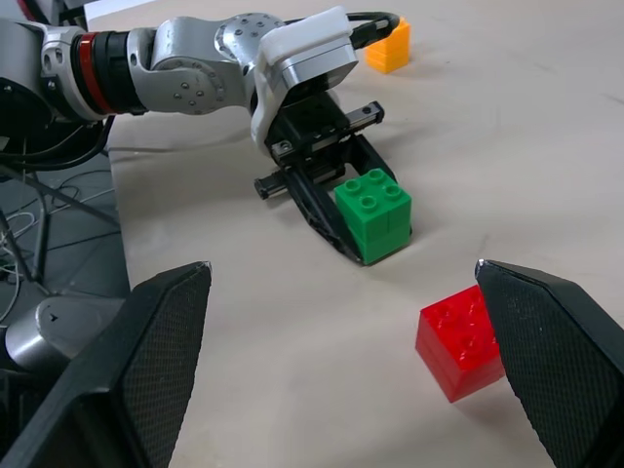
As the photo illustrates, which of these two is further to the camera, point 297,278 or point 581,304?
point 297,278

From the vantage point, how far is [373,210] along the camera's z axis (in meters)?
0.20

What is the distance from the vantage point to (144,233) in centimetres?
27.8

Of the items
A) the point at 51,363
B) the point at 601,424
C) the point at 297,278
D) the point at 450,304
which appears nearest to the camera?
the point at 601,424

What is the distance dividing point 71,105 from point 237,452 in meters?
0.25

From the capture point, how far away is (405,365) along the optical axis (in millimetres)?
185

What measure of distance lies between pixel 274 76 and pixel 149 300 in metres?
0.16

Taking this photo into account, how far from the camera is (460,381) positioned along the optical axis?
155 mm

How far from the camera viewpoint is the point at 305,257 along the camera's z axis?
9.36 inches

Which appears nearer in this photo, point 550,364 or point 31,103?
point 550,364

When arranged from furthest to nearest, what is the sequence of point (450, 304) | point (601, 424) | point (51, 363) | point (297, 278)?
point (51, 363)
point (297, 278)
point (450, 304)
point (601, 424)

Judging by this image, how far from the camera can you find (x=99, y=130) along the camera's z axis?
0.31 metres

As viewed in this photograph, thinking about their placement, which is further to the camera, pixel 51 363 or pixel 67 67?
pixel 51 363

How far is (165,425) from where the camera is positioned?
0.231ft

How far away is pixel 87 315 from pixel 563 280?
0.45 metres

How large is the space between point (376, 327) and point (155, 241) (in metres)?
0.17

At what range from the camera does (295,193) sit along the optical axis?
0.802ft

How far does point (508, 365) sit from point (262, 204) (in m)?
0.21

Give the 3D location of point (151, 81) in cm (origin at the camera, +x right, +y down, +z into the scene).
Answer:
(-10.3, -10.3, 25.7)

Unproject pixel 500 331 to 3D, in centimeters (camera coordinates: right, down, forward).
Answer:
(4.7, 2.3, 9.2)

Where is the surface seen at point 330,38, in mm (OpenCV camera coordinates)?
(12, -95, 186)

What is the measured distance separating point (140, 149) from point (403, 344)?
28.3 centimetres

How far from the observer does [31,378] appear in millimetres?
327
